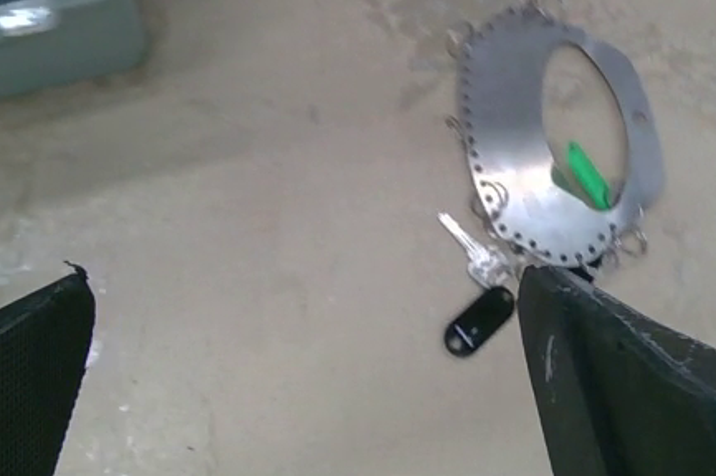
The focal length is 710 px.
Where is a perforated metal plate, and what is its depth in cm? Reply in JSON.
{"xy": [546, 220], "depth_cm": 41.8}
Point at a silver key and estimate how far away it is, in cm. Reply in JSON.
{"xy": [486, 263], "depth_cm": 41.2}
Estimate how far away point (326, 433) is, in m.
0.38
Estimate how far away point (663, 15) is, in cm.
47.6
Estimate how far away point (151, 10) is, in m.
0.46
